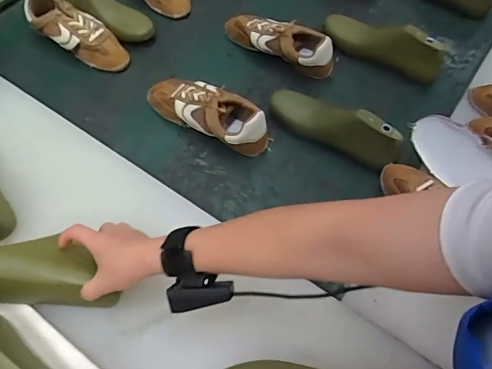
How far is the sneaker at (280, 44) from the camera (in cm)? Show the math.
Edge pixels: (228, 19), (333, 66)
Real size across the line of sight ≈ 21.7 cm
Apparent size = √((333 - 228)² + (66 - 19)²) = 115 px
Focal length ≈ 430 px
Depth = focal length · real size / apparent size = 430 · 21.7 / 115 = 81.1 cm
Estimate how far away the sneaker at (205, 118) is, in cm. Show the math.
Edge pixels: (152, 85), (272, 140)
Real size across the line of sight ≈ 21.8 cm
Apparent size = √((272 - 152)² + (140 - 85)²) = 132 px
Depth = focal length · real size / apparent size = 430 · 21.8 / 132 = 71.0 cm
